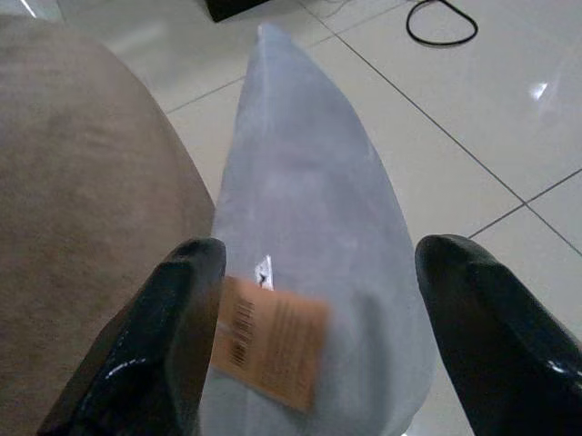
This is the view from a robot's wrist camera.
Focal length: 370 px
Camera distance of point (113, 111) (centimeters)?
Its depth is about 23.7 centimeters.
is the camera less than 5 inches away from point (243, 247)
no
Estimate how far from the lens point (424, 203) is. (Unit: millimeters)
Estimated at 592 millimeters.
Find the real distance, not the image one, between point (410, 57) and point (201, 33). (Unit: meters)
approx 0.466 meters
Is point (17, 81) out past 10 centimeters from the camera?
yes
